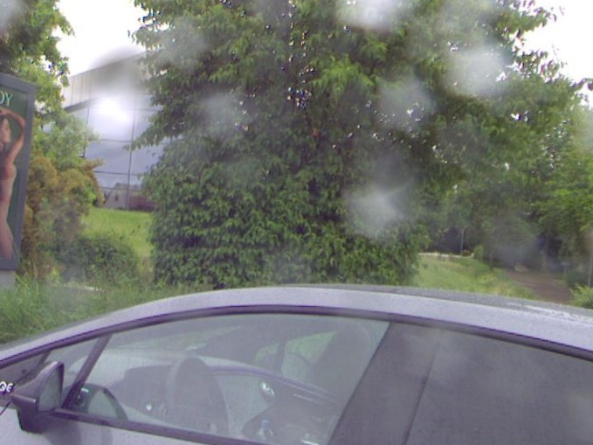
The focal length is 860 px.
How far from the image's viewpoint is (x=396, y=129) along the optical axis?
7814 millimetres

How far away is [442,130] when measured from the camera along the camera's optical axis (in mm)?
7749

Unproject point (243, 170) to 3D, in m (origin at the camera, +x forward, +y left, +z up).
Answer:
(7.46, 0.47, 0.43)

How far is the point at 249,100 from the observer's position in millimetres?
7876

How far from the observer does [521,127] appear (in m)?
7.47

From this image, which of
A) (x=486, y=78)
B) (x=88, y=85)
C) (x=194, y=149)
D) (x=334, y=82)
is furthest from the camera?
(x=88, y=85)

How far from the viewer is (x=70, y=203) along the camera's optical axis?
10.1 metres

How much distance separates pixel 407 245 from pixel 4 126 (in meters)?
4.17

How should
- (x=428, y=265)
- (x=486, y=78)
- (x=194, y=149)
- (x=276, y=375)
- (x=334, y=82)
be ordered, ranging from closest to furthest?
(x=276, y=375)
(x=334, y=82)
(x=486, y=78)
(x=194, y=149)
(x=428, y=265)

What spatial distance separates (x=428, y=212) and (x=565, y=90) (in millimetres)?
1520

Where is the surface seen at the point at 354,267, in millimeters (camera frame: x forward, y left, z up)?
(7596, -469, -367)

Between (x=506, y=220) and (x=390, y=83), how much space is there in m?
75.7

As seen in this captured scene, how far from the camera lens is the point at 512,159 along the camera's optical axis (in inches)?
302

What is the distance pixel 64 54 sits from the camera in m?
25.8

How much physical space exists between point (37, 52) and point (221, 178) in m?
7.95

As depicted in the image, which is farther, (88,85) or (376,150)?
(88,85)

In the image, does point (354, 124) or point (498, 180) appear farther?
point (498, 180)

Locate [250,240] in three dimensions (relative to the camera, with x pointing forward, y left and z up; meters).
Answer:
(7.33, 0.40, -0.15)

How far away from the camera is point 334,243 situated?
24.4ft

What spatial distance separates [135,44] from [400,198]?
2880 millimetres

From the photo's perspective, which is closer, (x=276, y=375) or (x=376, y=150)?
(x=276, y=375)

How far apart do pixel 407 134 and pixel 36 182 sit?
471cm

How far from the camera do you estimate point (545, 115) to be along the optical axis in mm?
8085
